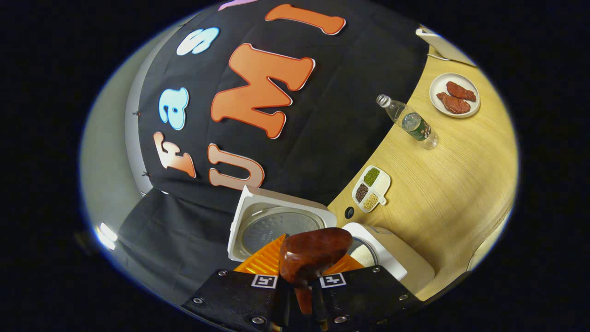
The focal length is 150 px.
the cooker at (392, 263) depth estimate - 5.6 inches.
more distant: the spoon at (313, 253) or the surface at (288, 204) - The surface at (288, 204).
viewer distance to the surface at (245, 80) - 15.9 inches.
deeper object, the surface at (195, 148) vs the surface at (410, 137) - The surface at (195, 148).
